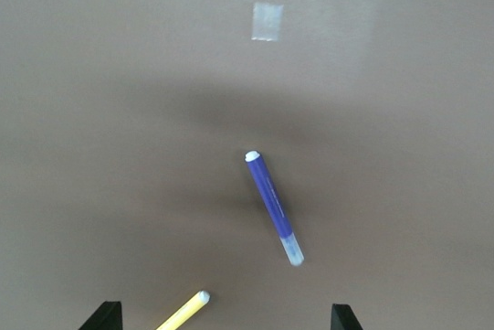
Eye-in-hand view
Input: Across and up/down, how far is the small pale scrap near (267, 13) from where the TCP is pointing? A rough figure will do.
Output: right by 2 cm, up by 19 cm
Input: Relative to the TCP, is the purple pen near (254, 160) off to the right? Yes or no?
Output: yes
Input: In the gripper's frame of reference, is the purple pen near (254, 160) up or down from the jaws' axis, and how much? A rough figure will do.
Output: up by 6 cm
Input: For this image, determine the depth of the purple pen near (254, 160). A rough figure will do.
Output: 35 cm
